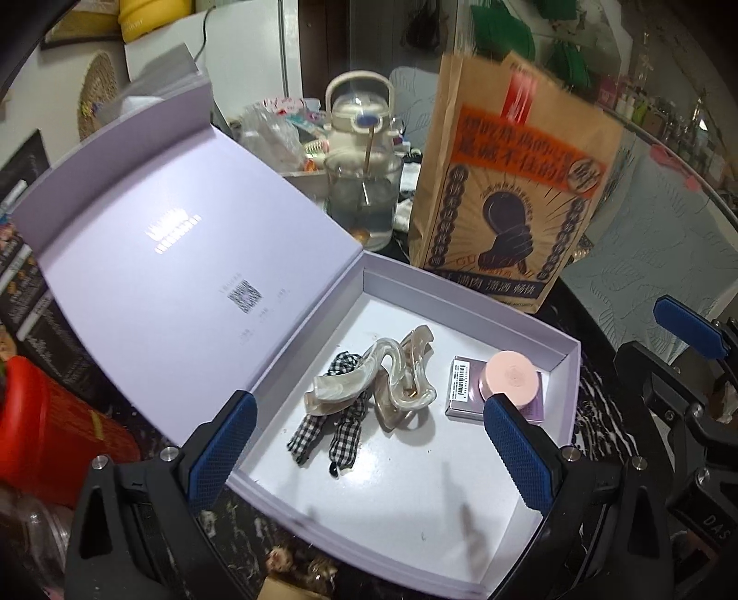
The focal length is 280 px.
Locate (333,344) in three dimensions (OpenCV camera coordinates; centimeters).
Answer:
(-3.2, 3.0, 26.1)

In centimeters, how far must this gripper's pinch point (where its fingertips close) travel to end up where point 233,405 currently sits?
6.2

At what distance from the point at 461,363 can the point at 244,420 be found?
0.188 metres

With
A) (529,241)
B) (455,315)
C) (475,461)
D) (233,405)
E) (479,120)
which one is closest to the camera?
(233,405)

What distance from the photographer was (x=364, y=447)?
204 millimetres

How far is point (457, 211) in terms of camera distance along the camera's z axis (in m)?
0.207

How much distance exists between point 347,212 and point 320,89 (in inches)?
28.71

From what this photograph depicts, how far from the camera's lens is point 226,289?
7.27 inches

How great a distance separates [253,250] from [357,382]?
12.6 centimetres

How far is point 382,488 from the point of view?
0.185 metres

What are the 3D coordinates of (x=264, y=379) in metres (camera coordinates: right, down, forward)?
(-0.072, 0.046, 0.182)

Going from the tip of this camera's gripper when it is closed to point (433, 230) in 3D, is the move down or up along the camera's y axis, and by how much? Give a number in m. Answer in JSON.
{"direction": "up", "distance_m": 0.101}

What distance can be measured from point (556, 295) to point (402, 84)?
2.155 feet

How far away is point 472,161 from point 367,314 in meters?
0.173

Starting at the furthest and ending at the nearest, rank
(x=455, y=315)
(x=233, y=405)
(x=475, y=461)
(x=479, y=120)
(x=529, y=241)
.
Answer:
1. (x=455, y=315)
2. (x=529, y=241)
3. (x=475, y=461)
4. (x=479, y=120)
5. (x=233, y=405)

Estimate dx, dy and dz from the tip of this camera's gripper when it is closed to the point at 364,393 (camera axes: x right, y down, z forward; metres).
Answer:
(-0.003, 0.028, 0.082)

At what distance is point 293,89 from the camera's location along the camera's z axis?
2.062ft

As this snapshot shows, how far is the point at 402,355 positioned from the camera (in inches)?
8.25

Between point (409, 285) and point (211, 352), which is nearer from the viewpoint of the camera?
point (211, 352)

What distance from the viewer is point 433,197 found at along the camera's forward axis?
20.0cm

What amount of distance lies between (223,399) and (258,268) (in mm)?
99

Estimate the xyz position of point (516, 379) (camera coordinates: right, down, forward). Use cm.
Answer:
(11.8, 5.3, 19.9)

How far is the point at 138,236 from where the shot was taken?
158mm

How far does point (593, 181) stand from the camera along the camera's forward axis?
0.518 ft

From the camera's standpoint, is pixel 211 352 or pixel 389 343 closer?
pixel 211 352

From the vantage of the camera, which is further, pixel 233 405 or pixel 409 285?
pixel 409 285

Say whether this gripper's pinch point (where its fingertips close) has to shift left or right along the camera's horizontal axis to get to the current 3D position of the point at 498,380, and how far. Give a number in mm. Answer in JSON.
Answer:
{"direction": "right", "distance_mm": 102}
